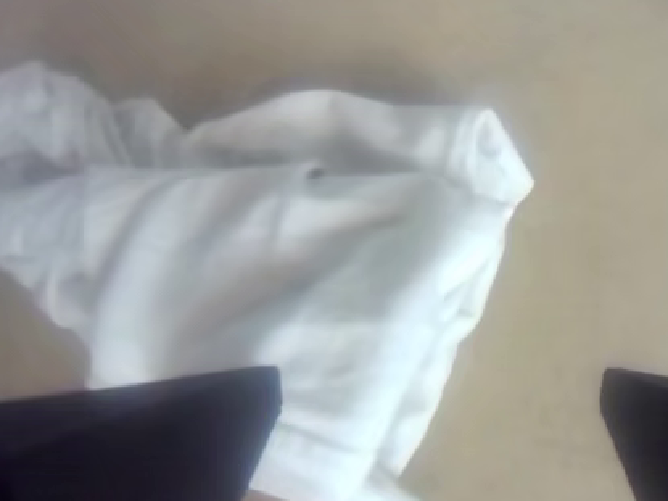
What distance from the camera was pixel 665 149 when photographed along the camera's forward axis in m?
0.198

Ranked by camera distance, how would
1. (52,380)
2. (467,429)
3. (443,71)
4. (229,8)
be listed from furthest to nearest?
1. (229,8)
2. (52,380)
3. (443,71)
4. (467,429)

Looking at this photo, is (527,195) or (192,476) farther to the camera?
(527,195)

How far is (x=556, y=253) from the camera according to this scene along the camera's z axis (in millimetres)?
205

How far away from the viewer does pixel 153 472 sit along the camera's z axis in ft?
0.238

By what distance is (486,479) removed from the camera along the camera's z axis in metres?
0.189

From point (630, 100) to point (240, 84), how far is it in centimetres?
21.5

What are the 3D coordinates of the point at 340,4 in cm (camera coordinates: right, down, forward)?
(-0.1, -14.5, 30.6)

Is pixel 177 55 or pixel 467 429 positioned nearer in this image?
pixel 467 429

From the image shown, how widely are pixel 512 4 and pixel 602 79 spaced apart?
68 mm

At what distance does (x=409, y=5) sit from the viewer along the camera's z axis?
0.930 feet

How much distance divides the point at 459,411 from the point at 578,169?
11.1 cm

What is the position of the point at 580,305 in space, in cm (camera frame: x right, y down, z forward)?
(9.3, 2.1, 19.5)

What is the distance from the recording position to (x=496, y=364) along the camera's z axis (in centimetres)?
20.2

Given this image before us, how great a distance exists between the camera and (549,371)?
7.56 inches

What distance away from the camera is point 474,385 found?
7.98 inches

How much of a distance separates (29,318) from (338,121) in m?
0.258

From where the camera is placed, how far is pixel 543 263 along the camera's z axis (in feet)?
0.678

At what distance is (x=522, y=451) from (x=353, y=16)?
24.3 centimetres

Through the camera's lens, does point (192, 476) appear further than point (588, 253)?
No

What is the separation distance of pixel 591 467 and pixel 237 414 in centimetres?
14.2

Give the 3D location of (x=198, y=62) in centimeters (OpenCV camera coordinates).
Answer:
(-9.3, -12.1, 34.3)

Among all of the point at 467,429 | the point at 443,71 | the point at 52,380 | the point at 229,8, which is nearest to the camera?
the point at 467,429
